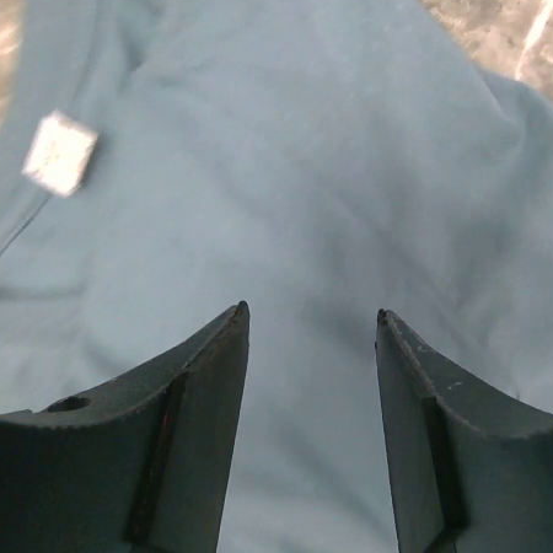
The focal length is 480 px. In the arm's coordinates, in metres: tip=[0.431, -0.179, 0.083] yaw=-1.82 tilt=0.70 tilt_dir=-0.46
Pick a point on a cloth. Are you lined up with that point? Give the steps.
Cloth: at (306, 159)
Spot straight below the gripper: (291, 268)
Gap right in the picture ≈ 0.007 m
Gap up in the picture ≈ 0.048 m
Picture right, in the arm's axes = (cos(yaw), sin(yaw)) = (cos(-1.82), sin(-1.82)) = (-0.247, -0.969)
Picture up, in the arm's axes = (-sin(yaw), cos(yaw)) = (0.969, -0.247)
Move = gap right * picture right + gap up * picture up = 0.007 * (-0.247, -0.969) + 0.048 * (0.969, -0.247) = (0.045, -0.019) m
Target = tip + move = (0.431, -0.179) + (0.045, -0.019) = (0.476, -0.198) m
Length of the move = sqrt(0.045^2 + (-0.019)^2) = 0.049 m
Lined up (within 0.02 m)? 0.049 >= 0.02, so no
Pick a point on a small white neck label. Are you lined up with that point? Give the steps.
Small white neck label: at (55, 165)
Spot straight below the gripper: (291, 268)
Gap right in the picture ≈ -0.094 m
Gap up in the picture ≈ 0.045 m
Picture right, in the arm's axes = (cos(yaw), sin(yaw)) = (cos(-1.82), sin(-1.82)) = (-0.247, -0.969)
Picture up, in the arm's axes = (-sin(yaw), cos(yaw)) = (0.969, -0.247)
Move = gap right * picture right + gap up * picture up = -0.094 * (-0.247, -0.969) + 0.045 * (0.969, -0.247) = (0.067, 0.080) m
Target = tip + move = (0.431, -0.179) + (0.067, 0.080) = (0.498, -0.099) m
Length of the move = sqrt(0.067^2 + 0.080^2) = 0.104 m
Lined up (within 0.02 m)? 0.104 >= 0.02, so no
